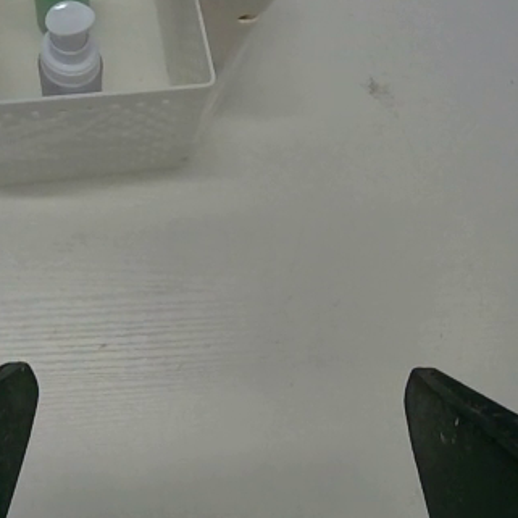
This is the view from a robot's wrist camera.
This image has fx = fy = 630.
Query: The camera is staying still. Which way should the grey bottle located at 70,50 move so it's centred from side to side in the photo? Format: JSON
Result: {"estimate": "right"}
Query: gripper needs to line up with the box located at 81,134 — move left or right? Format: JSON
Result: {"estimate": "left"}
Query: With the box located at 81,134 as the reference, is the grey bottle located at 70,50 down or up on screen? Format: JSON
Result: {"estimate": "up"}
